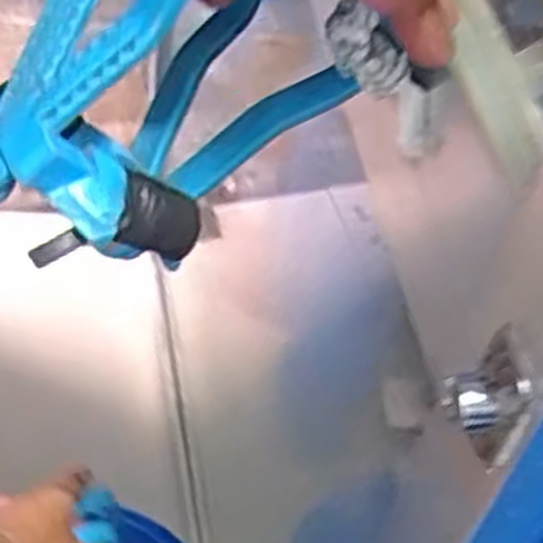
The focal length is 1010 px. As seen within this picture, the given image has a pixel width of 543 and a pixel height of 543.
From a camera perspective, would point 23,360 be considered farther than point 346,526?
Yes

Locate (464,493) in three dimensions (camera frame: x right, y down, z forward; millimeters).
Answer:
(218, 250, 1164)

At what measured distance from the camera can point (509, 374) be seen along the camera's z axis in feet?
0.944

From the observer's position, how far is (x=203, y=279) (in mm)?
1433

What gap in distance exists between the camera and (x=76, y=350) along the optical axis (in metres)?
1.410

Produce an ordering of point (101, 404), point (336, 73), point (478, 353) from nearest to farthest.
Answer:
1. point (478, 353)
2. point (336, 73)
3. point (101, 404)

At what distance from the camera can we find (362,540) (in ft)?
3.799

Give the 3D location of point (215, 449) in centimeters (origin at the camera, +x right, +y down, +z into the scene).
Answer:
(-7.0, 22.5, 127.9)

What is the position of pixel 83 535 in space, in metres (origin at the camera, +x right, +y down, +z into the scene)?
(-0.131, 0.184, 0.700)

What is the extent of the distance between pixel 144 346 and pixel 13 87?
1124mm

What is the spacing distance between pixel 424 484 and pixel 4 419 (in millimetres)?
548

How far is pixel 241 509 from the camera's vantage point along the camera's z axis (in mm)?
1219

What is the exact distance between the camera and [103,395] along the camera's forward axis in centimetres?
137.6

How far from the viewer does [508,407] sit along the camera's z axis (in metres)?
0.296

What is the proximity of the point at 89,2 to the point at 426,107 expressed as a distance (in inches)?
4.65

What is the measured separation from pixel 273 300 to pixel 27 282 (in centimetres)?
36.6

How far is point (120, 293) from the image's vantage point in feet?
4.732

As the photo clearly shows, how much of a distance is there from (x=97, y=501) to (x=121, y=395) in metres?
0.672

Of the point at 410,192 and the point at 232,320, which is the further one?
the point at 232,320

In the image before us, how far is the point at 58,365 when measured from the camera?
1.400m

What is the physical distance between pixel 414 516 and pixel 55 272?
62.8 centimetres

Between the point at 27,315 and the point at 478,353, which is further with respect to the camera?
the point at 27,315

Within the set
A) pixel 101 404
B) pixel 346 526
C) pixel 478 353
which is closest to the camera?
pixel 478 353
